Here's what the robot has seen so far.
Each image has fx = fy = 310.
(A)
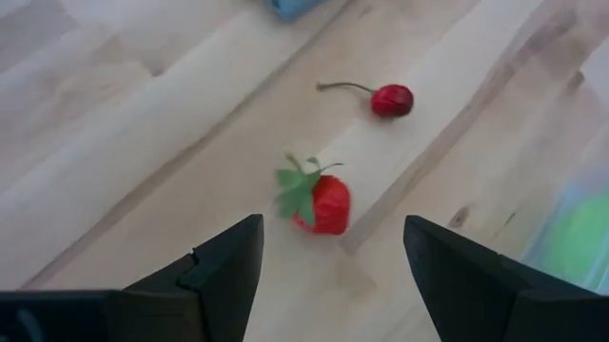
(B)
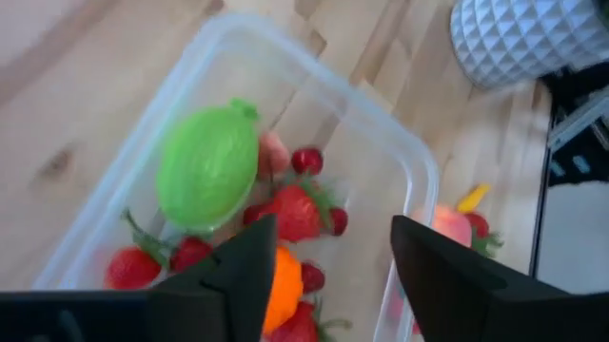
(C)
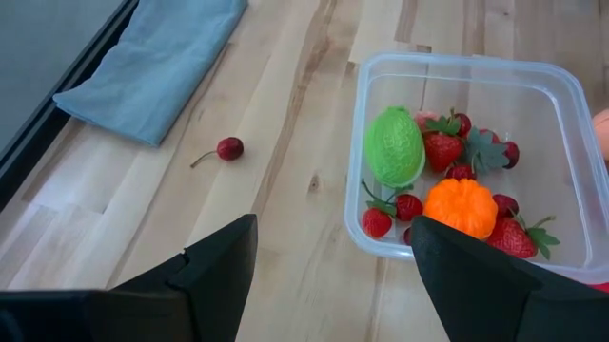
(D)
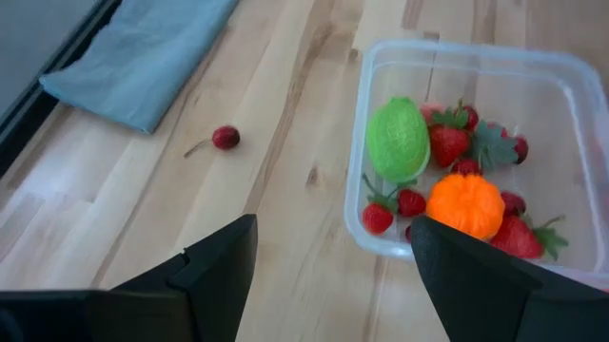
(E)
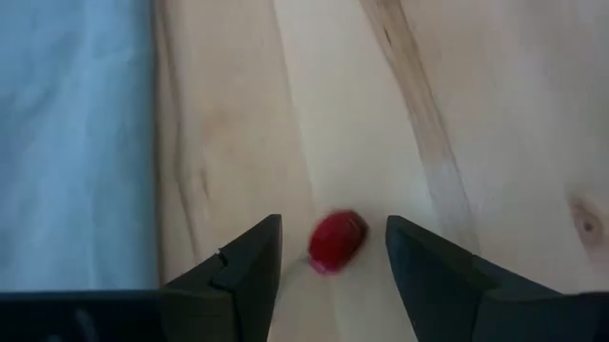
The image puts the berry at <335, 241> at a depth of 4.1 in.
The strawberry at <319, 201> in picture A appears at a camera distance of 5.9 in.
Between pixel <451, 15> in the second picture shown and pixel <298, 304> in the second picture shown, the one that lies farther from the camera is pixel <451, 15> in the second picture shown.
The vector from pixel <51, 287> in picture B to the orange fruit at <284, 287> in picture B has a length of 4.6 in.
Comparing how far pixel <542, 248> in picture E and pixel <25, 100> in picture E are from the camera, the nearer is pixel <542, 248> in picture E.
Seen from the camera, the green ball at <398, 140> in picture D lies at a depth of 9.0 in.
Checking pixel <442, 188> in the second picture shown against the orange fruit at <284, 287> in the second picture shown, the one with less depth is the orange fruit at <284, 287> in the second picture shown.
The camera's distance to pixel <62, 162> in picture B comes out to 6.3 in.
